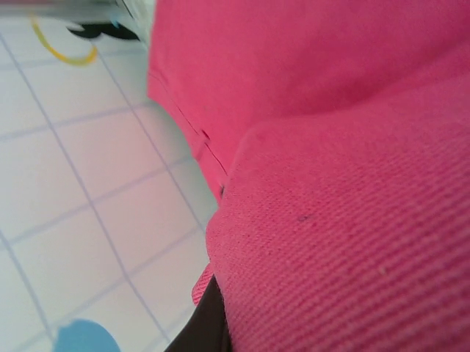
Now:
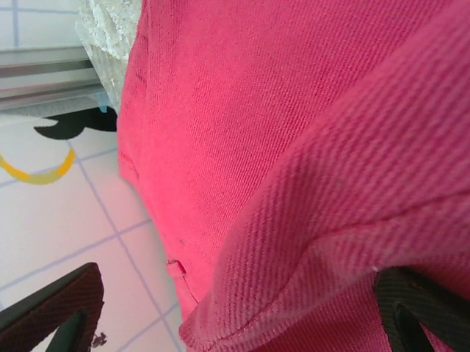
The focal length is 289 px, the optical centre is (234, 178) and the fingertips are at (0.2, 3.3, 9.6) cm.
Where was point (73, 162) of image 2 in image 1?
[96, 54]
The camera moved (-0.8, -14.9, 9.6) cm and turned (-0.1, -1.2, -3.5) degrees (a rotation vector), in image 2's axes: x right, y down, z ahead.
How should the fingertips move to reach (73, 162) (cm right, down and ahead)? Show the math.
Match in image 1: (96, 54)
Lens distortion: small
With the camera's turn undone = (96, 54) rotated by (0.1, 1.2, 3.5) degrees = (111, 47)
Shift in y = 47 - 162 = -115 px
Pixels from centre = 47 - 178 = -131 px
Depth = (focal length * move down - pixels from centre * move ahead) / shift = (289 * (-14.9) - (-131) * 9.6) / (-115) = (-4306.1 - (-1257.6)) / (-115) = -3048.5 / (-115) = 26.5 cm
Right of the camera = (x - centre x) * depth / focal length = (73 - 234) * 26.5 / 289 = -14.8 cm
Down from the camera = (y - centre y) * depth / focal length = (162 - 178) * 26.5 / 289 = -1.5 cm
Offset = (right, down, depth) - fingertips = (-14.8, -1.5, 26.5) - (0.2, 3.3, 9.6) = (-15.0, -4.8, 16.9) cm
Would closing now pinch that exact spot? no
